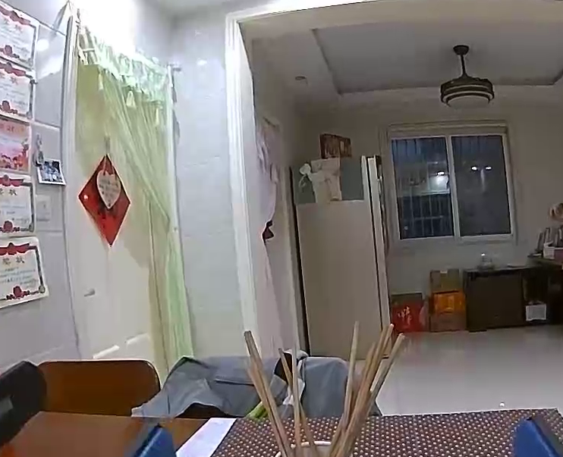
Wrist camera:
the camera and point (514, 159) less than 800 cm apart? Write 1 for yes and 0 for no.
1
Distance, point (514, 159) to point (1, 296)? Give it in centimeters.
Approximately 494.6 cm.
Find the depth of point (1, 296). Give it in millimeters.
Somewhere near 1246 mm.
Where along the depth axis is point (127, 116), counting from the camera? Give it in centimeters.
Looks like 209.0 cm.
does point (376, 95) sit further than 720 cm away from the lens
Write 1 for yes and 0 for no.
0
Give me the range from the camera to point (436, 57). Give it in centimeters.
Point (436, 57) sits about 391.1 cm away.
